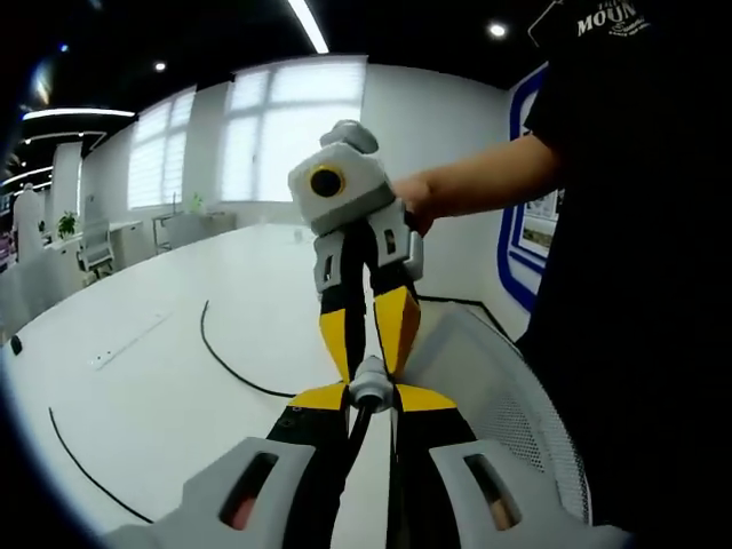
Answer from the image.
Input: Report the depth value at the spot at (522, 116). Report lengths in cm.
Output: ~164.6 cm
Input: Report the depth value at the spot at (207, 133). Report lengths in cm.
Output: ~231.5 cm
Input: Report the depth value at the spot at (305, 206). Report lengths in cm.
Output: ~18.2 cm
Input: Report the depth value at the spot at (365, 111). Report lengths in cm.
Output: ~212.2 cm
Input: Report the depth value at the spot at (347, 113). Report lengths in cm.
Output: ~216.3 cm
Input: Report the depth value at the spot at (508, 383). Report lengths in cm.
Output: ~23.5 cm
